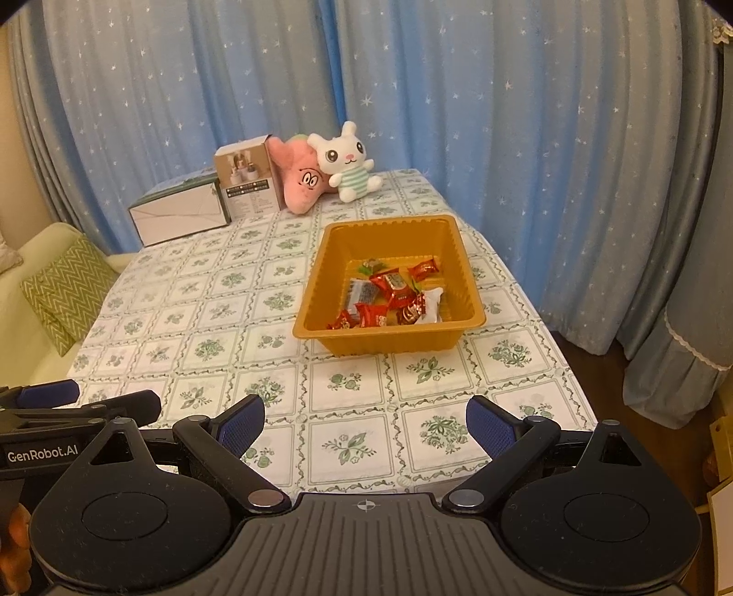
Operator: Would taping a card over the left half of the image leave the green zigzag cushion seen at (72, 311) mostly uncovered?
A) no
B) yes
Robot: A)
Operator: Were the green zigzag cushion seen at (72, 311) exchanged with an item placed at the very middle of the picture, in which direction, right or left, would the item be carried?
A) left
B) right
Robot: A)
